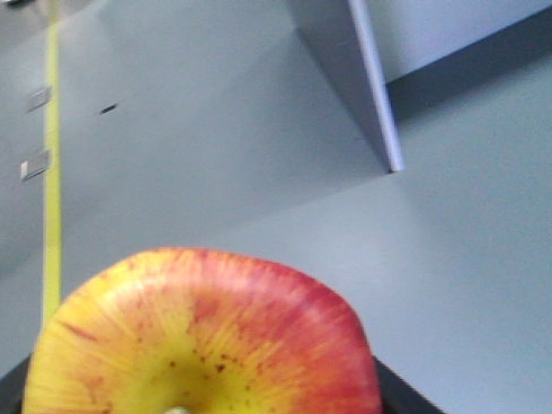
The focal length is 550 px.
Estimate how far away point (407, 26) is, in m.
1.431
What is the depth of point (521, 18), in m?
1.485
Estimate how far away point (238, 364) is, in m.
0.092
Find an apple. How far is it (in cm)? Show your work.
Location: (203, 395)
Edge pixels: (24, 394), (379, 394)
Span in the image = 379 − 24 = 355 px
Physical span ≈ 5.9 cm
Distance = focal length × physical span / span in the image = 550 × 5.9 / 355 = 9.1 cm
